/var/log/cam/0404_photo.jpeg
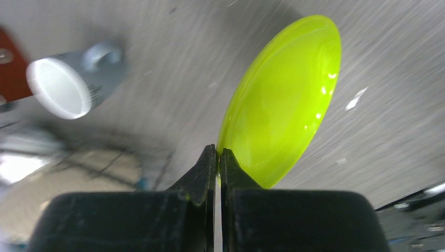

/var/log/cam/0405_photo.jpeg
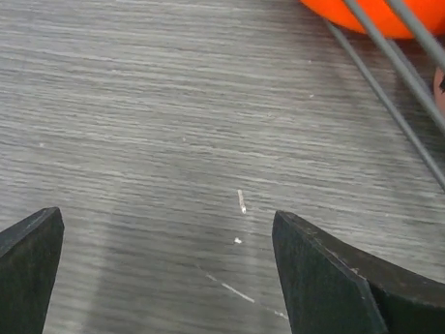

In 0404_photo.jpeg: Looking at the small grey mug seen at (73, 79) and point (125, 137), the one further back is point (125, 137).
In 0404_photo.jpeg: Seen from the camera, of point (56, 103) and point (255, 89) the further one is point (56, 103).
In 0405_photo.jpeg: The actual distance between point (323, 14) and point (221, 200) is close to 9.3 cm.
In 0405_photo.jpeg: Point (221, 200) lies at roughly 18.8 cm from the camera.
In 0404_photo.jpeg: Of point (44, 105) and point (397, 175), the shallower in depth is point (397, 175).
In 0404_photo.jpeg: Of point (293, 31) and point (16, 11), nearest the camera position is point (293, 31).
